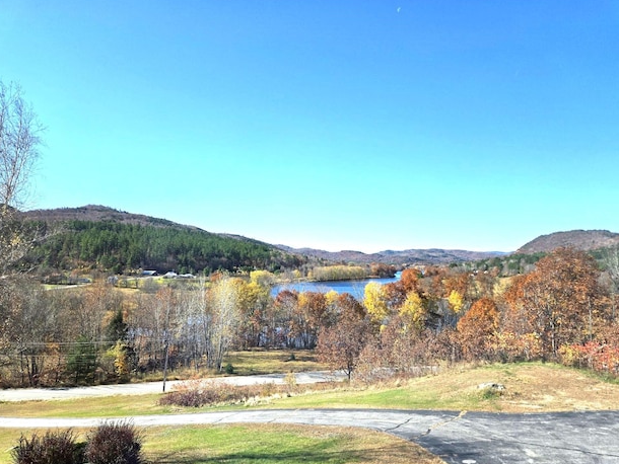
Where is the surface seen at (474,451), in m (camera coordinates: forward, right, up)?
(9.64, 4.01, -5.35)

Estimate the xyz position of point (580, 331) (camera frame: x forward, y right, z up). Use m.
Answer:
(26.96, 18.56, -6.85)

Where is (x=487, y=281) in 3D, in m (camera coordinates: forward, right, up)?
(79.57, 35.94, -9.98)

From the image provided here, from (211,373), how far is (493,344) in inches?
1279

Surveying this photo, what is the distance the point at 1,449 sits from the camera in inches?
576

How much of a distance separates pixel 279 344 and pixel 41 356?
117 feet

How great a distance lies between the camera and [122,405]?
29327 mm

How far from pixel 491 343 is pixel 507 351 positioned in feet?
4.93

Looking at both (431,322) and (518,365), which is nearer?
(518,365)

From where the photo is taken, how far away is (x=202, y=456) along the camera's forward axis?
9.88 m

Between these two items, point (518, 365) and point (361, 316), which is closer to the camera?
point (518, 365)

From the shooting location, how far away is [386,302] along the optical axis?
70209 millimetres

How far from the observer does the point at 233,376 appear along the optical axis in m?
45.8

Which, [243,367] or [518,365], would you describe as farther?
[243,367]

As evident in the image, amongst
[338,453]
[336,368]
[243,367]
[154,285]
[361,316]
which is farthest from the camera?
[154,285]

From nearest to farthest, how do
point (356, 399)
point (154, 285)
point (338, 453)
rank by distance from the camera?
point (338, 453), point (356, 399), point (154, 285)

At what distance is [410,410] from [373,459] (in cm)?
623

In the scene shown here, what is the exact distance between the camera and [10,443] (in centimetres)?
1662

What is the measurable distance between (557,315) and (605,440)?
2000cm

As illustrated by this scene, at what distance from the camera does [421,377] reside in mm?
22157

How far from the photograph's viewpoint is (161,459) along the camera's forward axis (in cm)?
968

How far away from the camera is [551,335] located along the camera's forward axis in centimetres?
2690

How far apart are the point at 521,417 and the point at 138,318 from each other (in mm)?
54042
